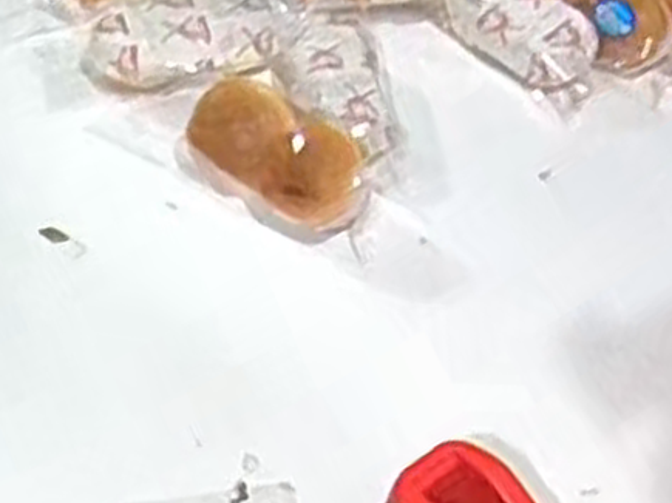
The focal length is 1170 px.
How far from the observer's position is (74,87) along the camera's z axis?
89.6 centimetres

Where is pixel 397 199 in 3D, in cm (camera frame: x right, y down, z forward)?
(4.4, -3.7, 84.7)

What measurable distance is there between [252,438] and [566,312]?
236mm

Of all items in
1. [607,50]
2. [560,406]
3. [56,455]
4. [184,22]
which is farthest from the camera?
[607,50]

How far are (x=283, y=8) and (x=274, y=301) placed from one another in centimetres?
31.8

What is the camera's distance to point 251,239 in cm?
80.6

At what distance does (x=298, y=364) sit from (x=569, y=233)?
248mm

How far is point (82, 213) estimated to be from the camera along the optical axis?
2.614 feet

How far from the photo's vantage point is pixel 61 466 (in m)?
0.649

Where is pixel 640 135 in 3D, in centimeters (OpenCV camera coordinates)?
(25.2, -9.7, 98.0)

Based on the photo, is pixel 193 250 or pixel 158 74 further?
pixel 158 74

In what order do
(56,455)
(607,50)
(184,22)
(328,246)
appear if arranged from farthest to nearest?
1. (607,50)
2. (184,22)
3. (328,246)
4. (56,455)

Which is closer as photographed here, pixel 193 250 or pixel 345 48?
pixel 193 250

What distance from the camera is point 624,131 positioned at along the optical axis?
976mm

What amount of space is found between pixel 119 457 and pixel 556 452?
257 mm

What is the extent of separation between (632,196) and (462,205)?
0.489 feet

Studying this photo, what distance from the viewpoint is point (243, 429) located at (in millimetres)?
687

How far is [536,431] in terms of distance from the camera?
0.708 meters

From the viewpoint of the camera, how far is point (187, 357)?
0.727 metres

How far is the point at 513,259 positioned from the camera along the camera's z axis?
0.816m

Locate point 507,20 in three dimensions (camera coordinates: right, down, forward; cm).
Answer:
(14.2, -19.2, 98.1)

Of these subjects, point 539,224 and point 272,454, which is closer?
point 272,454

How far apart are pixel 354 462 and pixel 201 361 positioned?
12.1 cm
